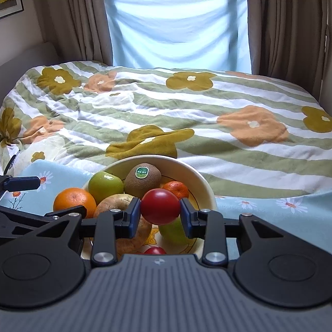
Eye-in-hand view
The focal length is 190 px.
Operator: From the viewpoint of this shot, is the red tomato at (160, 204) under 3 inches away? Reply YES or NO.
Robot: NO.
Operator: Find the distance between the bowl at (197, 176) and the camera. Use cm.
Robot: Approximately 26.9 centimetres.
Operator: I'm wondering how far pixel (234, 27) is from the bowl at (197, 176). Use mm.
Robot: Approximately 1343 millimetres.
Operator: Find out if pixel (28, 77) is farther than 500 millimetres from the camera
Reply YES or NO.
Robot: YES.
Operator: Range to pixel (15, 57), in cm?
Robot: Approximately 90.1 centimetres.
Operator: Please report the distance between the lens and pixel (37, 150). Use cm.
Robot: Approximately 68.2 centimetres.
